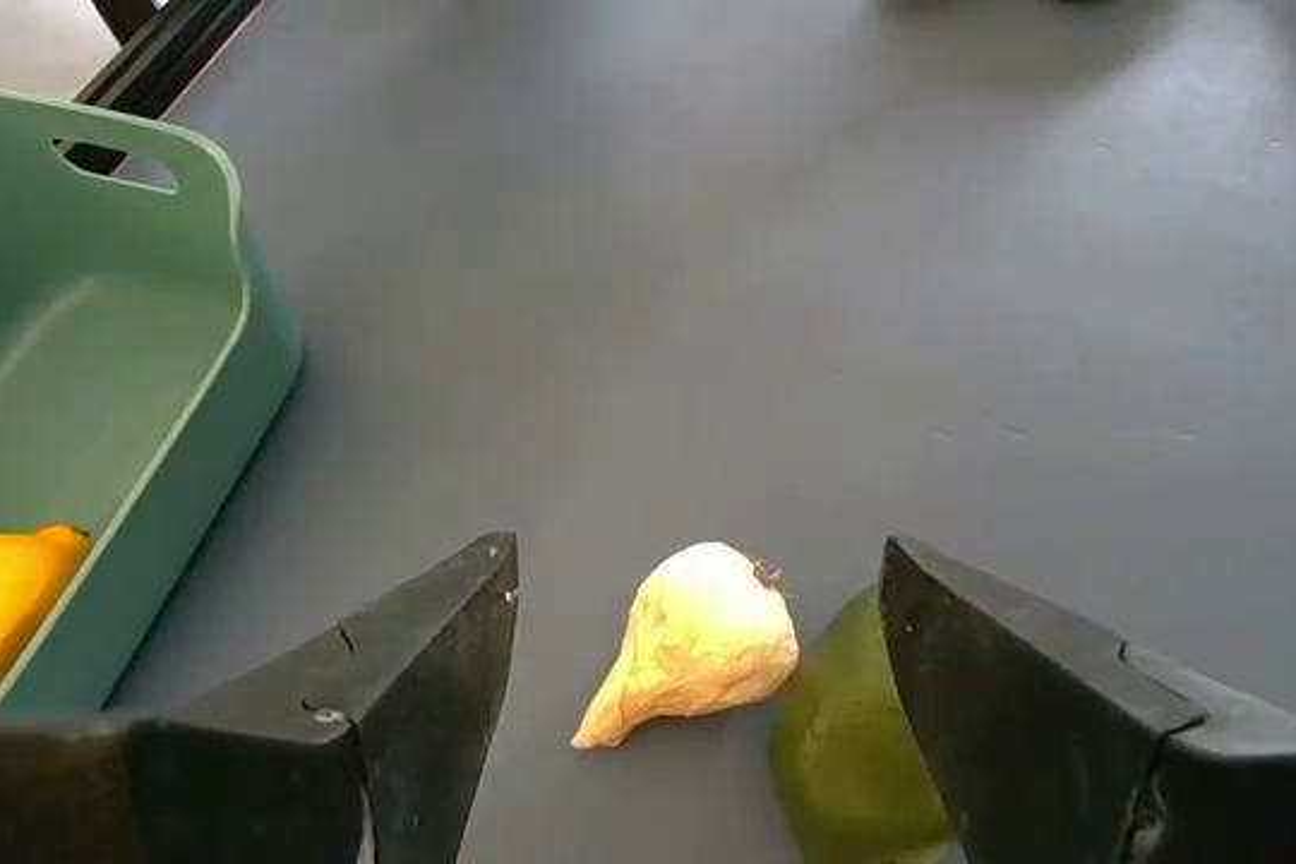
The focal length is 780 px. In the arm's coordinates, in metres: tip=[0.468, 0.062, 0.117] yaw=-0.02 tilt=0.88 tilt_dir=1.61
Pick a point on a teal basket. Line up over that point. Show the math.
Teal basket: pixel (181, 457)
Where the gripper would land: (688, 719)
Offset right in the image ~ -0.141 m
Offset up in the image ~ 0.067 m
Image right, in the arm's axes = (cos(yaw), sin(yaw)) = (cos(-0.02), sin(-0.02)) = (1.000, -0.020)
Image up, in the arm's axes = (-sin(yaw), cos(yaw)) = (0.020, 1.000)
Move = offset right * image right + offset up * image up = -0.141 * (1.000, -0.020) + 0.067 * (0.020, 1.000) = (-0.140, 0.070) m
Target = tip + move = (0.468, 0.062) + (-0.140, 0.070) = (0.328, 0.132) m
Length of the move = sqrt((-0.140)**2 + 0.070**2) = 0.157 m
Lined up to begin with (within 0.02 m)? 0.157 >= 0.02, so no
